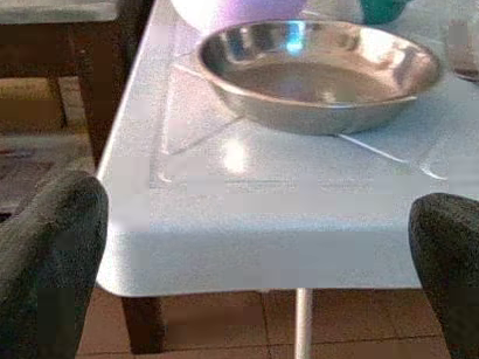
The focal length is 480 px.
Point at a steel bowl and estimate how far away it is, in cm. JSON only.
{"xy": [300, 76], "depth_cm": 34.5}
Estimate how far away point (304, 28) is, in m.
0.368
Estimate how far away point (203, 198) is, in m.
0.224
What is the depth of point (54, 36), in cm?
56.6
